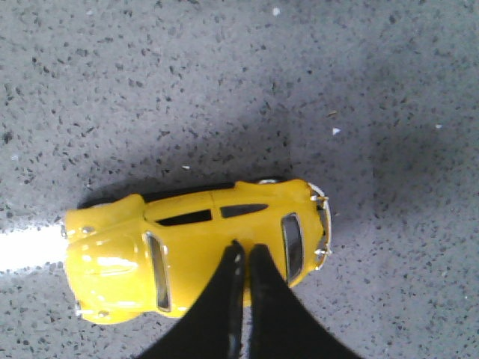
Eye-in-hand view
Is the closest approach of the TCP's axis to the yellow beetle at [203, 239] within 2.6 centimetres?
Yes
In the direction the gripper is pointing, how far off is the yellow beetle at [203, 239] in cm? Roughly is fine. Digits only.
1
